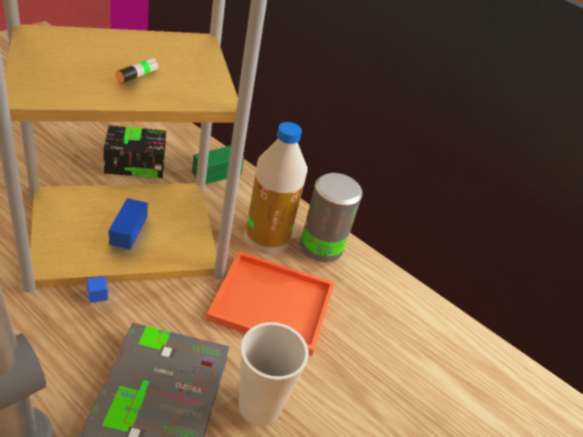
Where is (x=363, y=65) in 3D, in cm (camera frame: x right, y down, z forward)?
(13.6, -28.9, 115.2)

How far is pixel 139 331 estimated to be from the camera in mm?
726

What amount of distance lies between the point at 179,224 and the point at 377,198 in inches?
20.30

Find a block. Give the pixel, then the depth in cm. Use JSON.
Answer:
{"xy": [97, 289], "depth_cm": 76.1}

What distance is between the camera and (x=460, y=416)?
74.5 centimetres

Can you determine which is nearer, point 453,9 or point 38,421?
point 38,421

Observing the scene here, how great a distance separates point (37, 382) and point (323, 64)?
34.13 inches

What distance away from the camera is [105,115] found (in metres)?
0.63

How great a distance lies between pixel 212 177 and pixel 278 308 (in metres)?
0.27

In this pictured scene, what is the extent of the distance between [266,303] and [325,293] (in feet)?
0.29

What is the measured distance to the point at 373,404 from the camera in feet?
2.41

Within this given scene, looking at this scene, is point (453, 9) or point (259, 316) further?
point (453, 9)

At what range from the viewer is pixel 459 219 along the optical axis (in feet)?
3.80

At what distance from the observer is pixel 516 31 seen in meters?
0.94

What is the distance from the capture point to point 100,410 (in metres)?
0.65

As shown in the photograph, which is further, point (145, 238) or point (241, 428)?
point (145, 238)

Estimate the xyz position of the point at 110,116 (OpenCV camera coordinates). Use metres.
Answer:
(-0.187, -0.106, 0.634)

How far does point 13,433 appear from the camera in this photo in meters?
0.56

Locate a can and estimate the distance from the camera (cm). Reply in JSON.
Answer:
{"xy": [330, 217], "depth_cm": 83.5}
